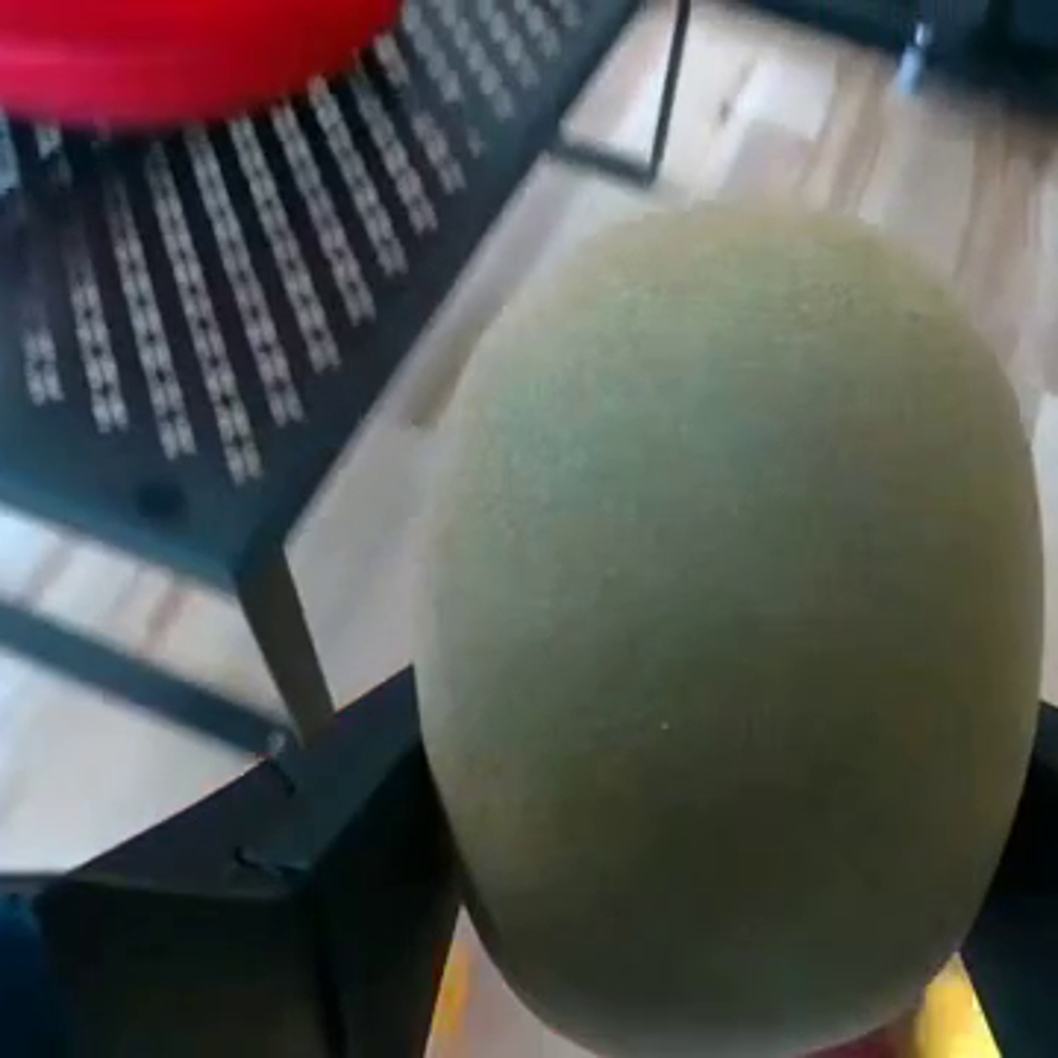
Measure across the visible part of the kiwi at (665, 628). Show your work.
True span: about 4.5 cm
Opposite edges: (418, 628), (1041, 628)
Span in the image = 1041 - 418 = 623 px
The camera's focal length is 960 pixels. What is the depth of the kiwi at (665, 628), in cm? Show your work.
Depth = focal length * true span / span in the image = 960 * 4.5 / 623 = 6.9 cm
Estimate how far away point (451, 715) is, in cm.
7.2
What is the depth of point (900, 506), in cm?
6.4
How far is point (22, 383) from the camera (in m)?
0.198
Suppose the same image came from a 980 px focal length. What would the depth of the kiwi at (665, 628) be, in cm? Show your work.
Depth = focal length * true span / span in the image = 980 * 4.5 / 623 = 7.1 cm
